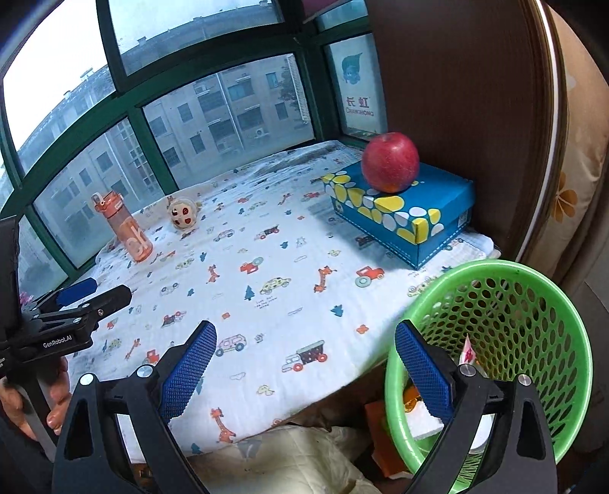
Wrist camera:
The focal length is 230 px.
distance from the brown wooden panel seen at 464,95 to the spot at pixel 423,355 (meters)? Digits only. 0.351
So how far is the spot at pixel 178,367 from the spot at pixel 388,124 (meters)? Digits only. 0.504
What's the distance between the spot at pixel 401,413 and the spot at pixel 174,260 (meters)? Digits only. 0.535
